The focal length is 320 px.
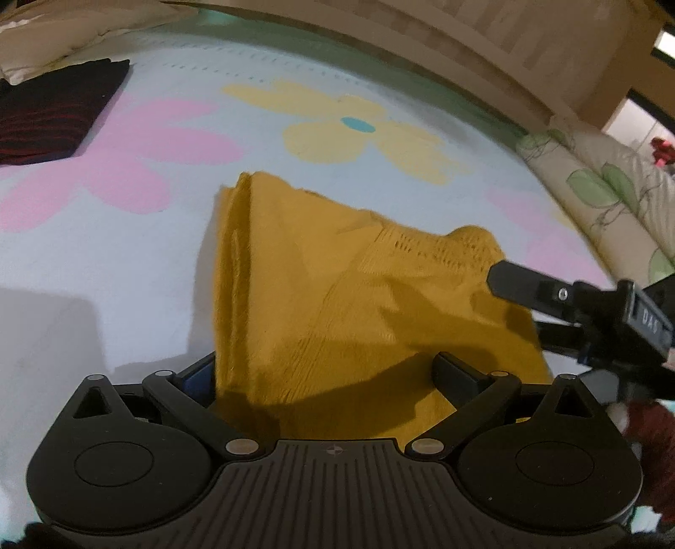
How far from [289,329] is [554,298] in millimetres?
117

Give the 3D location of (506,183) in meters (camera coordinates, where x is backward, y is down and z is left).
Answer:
(-0.463, -0.175, -0.297)

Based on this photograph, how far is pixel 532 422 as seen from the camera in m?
0.062

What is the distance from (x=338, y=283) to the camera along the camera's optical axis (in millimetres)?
155

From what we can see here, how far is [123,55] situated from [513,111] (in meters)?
1.151

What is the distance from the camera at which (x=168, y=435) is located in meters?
0.060

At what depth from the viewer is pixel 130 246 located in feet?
0.486

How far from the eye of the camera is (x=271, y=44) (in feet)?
1.701

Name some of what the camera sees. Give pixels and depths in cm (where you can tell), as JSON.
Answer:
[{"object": "yellow knit garment", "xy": [337, 304], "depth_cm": 14.7}, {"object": "dark striped garment", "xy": [55, 118]}, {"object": "flowered bed cover", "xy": [126, 262], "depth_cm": 14.1}, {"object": "pillow", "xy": [63, 46]}]

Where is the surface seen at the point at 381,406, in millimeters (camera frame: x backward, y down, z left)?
(-129, 53, -21)

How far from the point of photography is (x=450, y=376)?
0.119m

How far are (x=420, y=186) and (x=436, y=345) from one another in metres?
0.220

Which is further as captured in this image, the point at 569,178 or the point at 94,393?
the point at 569,178

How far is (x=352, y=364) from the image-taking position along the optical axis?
0.133m

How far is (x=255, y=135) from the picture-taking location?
0.263 meters

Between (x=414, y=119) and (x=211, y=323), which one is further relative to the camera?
(x=414, y=119)

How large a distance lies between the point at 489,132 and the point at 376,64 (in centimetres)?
35.2

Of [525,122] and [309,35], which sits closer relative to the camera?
[309,35]
